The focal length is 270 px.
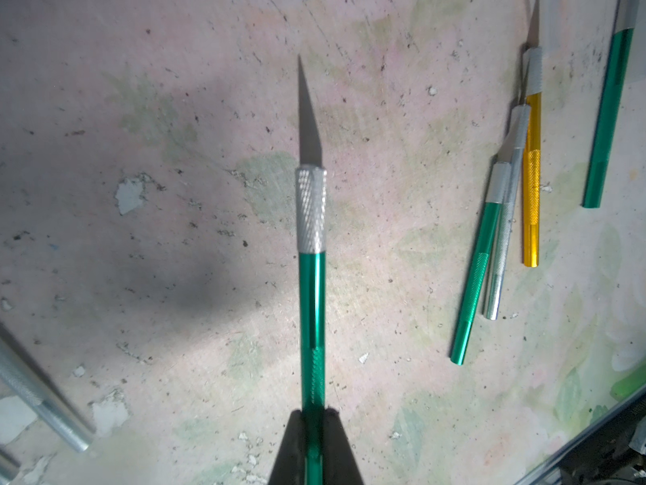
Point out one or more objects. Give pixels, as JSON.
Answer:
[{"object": "stiff green carving knife", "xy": [312, 294]}]

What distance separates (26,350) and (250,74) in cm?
13.2

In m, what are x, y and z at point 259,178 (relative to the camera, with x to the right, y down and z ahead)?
(-0.027, -0.025, 0.117)

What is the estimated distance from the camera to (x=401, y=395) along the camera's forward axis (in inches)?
6.52

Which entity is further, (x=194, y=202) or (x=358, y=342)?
(x=358, y=342)

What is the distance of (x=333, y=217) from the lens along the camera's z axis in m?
0.131

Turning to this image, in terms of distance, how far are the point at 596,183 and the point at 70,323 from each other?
287 millimetres

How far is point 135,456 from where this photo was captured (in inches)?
4.65

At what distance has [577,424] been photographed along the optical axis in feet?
0.766

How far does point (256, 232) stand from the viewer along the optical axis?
4.73 inches

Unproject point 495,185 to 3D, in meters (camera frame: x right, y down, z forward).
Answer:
(0.094, -0.029, 0.154)

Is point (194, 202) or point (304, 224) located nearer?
point (304, 224)

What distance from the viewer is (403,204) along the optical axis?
14.3cm

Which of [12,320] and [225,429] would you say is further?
[225,429]

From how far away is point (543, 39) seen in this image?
0.497ft

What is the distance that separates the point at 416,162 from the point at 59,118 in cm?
14.5

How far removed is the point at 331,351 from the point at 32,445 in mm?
133

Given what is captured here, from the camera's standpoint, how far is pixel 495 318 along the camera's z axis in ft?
0.560
